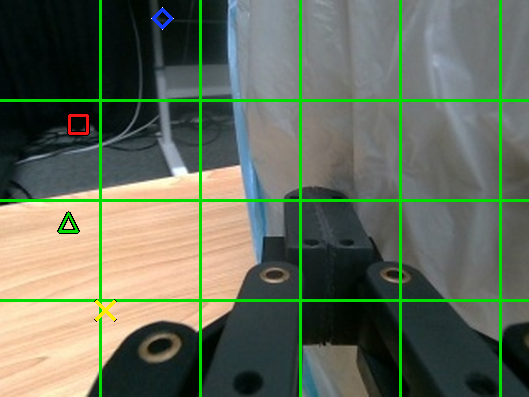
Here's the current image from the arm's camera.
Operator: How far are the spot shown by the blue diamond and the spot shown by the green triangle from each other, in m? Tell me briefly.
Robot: Around 1.43 m.
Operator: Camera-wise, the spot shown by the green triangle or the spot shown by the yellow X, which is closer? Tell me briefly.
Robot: The spot shown by the yellow X, it seems.
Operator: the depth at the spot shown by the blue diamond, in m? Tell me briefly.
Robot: Approximately 1.49 m.
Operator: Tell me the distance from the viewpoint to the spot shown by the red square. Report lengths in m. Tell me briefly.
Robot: The depth is 1.82 m.
